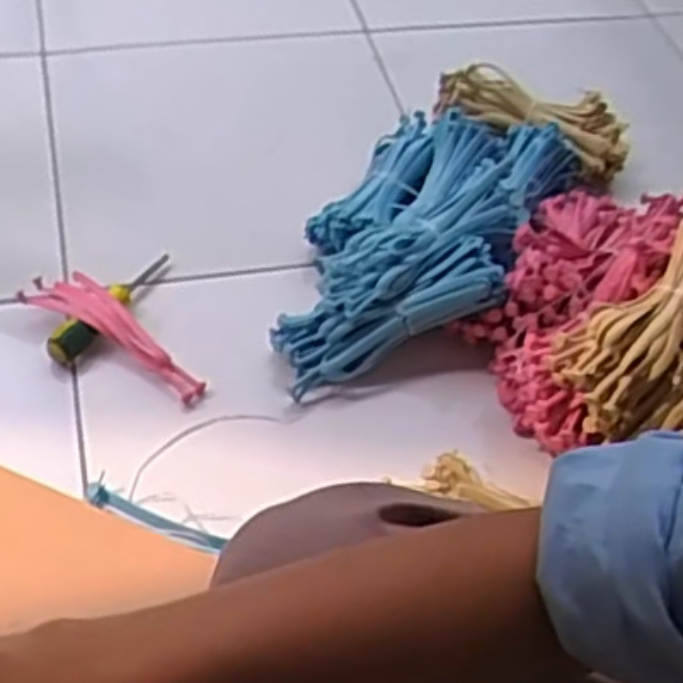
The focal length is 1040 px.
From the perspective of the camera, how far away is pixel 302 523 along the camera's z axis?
1.382 feet

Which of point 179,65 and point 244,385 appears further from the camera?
point 179,65

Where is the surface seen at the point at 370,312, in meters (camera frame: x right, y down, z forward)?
(0.025, -0.025, 0.885)

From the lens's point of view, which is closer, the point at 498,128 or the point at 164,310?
the point at 164,310

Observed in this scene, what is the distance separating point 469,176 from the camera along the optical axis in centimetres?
95.4

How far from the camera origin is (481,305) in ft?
2.944

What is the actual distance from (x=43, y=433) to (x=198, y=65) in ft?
1.745

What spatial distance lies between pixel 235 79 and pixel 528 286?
0.526 m

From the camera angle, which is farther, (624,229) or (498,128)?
(498,128)

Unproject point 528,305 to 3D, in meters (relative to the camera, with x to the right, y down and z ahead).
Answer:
(0.160, -0.031, 0.891)

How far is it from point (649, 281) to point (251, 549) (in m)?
0.504

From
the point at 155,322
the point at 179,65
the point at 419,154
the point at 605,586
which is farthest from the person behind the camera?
the point at 179,65

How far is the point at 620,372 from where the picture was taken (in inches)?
30.50

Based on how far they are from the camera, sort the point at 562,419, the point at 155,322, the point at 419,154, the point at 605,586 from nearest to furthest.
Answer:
the point at 605,586, the point at 562,419, the point at 155,322, the point at 419,154

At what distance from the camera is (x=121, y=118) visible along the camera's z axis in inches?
50.39

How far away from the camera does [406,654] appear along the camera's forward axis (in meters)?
0.350

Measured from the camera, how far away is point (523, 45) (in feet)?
4.212

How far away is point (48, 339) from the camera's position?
2.881 ft

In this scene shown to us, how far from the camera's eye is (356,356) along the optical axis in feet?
2.914

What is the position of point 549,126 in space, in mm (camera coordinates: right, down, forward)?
(206, -213, 1034)

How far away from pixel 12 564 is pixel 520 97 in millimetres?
767

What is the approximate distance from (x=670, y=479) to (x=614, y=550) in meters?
0.032

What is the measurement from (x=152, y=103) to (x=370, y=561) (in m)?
1.003
